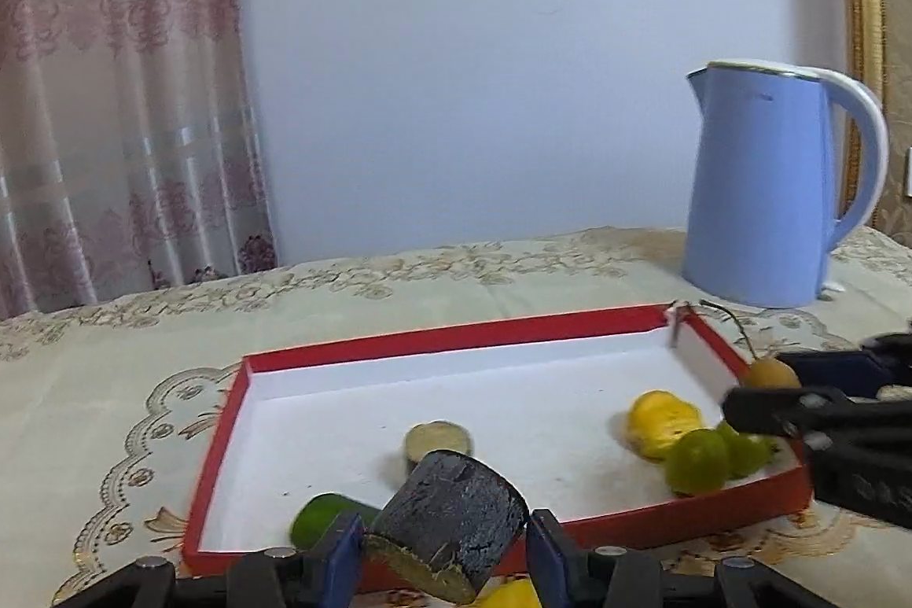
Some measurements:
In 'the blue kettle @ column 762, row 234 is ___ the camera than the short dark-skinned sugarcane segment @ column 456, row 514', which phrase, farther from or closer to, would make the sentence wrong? Closer to.
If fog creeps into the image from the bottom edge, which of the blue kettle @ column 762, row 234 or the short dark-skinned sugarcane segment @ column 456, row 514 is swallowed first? The short dark-skinned sugarcane segment.
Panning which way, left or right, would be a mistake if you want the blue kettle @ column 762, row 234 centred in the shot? Left.
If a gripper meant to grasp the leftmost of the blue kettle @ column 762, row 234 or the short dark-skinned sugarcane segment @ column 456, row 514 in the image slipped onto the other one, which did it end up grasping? The blue kettle.
